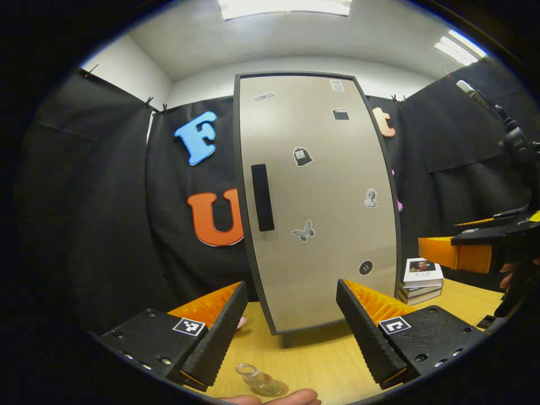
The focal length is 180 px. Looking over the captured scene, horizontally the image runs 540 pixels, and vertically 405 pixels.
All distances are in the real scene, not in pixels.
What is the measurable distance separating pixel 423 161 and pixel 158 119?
1.750 m

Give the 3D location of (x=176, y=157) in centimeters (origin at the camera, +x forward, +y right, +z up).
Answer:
(87.7, -52.3, 28.0)

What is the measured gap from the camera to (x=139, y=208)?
734 millimetres

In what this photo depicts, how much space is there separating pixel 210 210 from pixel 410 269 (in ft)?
3.054

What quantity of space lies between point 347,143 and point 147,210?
967mm

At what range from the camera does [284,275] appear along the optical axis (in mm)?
356

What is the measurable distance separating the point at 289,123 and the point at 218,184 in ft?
1.821

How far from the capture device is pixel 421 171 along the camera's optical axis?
82.1 cm

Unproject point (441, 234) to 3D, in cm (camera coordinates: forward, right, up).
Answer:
(74.7, 109.7, -24.0)

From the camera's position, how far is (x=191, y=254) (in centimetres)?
78.6

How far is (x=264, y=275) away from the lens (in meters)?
0.356

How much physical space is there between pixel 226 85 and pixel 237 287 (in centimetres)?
132.3

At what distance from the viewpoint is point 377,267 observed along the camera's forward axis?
1.170 ft

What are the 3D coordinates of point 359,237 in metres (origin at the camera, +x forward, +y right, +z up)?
(0.365, 0.202, -0.090)

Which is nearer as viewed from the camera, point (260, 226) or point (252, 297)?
point (260, 226)

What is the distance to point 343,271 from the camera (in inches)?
14.05

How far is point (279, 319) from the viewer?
1.149 feet

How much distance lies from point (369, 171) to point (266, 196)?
0.835 ft

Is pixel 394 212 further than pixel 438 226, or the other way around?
pixel 438 226

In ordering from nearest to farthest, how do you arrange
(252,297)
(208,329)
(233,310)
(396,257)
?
(208,329) → (233,310) → (396,257) → (252,297)

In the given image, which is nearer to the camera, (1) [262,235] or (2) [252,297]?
(1) [262,235]

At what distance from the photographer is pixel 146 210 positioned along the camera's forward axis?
786 mm

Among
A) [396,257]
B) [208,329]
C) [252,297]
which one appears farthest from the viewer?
[252,297]
